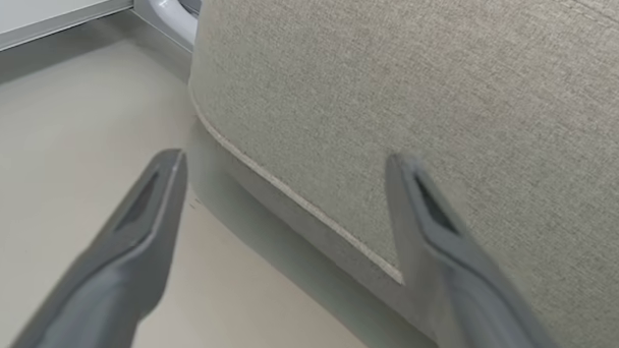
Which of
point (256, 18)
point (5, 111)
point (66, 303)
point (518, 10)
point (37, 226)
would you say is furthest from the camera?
point (5, 111)

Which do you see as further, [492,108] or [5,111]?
[5,111]

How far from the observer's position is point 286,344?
0.47 metres

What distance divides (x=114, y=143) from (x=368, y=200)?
35.0 centimetres

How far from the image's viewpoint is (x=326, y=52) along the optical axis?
0.34 metres

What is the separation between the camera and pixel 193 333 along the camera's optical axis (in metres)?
0.45

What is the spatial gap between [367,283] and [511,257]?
0.429 feet

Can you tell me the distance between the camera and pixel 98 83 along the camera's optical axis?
641 mm

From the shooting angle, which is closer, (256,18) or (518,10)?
(518,10)

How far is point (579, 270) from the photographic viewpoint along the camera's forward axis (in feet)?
0.98

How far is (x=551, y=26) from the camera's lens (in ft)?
0.91

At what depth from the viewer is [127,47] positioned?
70.3 cm

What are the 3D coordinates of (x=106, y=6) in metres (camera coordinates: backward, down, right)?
(-0.639, -0.223, -0.268)

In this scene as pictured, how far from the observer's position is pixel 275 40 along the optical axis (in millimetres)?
355

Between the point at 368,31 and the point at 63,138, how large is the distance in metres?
0.41

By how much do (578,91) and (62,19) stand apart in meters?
0.58

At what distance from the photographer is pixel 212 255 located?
511mm

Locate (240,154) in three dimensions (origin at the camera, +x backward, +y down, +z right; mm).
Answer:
(-424, -17, -59)

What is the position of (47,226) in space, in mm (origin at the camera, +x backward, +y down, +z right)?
(-477, 53, -262)

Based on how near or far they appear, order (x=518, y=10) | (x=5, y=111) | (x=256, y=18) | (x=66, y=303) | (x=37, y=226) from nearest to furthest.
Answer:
1. (x=66, y=303)
2. (x=518, y=10)
3. (x=256, y=18)
4. (x=37, y=226)
5. (x=5, y=111)

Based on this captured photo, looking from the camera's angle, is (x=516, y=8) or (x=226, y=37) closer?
(x=516, y=8)

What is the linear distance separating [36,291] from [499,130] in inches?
15.85

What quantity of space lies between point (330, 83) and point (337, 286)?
259 mm
